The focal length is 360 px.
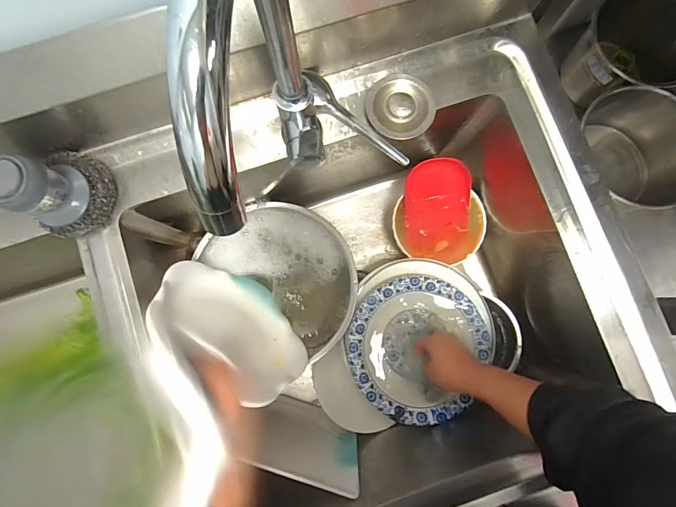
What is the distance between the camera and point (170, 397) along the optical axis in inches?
16.30

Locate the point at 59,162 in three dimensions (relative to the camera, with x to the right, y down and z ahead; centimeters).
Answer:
(-32.2, -10.6, 41.9)

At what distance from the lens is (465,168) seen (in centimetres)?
58.1

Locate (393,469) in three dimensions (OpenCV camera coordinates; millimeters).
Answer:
(73, 286, 494)

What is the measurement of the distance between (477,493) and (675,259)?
0.474 m

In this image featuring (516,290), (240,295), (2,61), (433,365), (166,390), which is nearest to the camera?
(2,61)

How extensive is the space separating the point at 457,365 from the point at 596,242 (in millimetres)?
222

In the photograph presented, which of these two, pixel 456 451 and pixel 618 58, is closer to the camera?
pixel 456 451

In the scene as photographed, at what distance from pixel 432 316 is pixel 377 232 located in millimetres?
188

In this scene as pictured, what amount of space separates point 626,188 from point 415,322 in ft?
1.305

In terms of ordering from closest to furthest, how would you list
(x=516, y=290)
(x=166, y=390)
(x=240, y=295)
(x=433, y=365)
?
(x=166, y=390), (x=433, y=365), (x=240, y=295), (x=516, y=290)

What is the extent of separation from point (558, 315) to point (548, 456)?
0.257m

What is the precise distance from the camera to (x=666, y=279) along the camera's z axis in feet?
1.821

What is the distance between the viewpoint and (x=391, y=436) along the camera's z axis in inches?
22.06

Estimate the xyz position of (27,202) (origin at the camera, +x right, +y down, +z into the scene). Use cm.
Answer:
(-29.7, -4.9, 34.8)

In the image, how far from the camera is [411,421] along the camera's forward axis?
0.545 metres

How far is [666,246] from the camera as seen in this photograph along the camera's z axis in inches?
21.66

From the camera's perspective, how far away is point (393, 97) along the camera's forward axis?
0.438m

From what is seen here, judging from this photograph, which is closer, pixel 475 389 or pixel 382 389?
pixel 475 389

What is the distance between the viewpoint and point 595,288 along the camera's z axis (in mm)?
425

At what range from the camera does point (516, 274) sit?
639 millimetres

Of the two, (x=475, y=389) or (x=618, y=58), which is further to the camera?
(x=618, y=58)

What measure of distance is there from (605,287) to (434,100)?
0.985ft
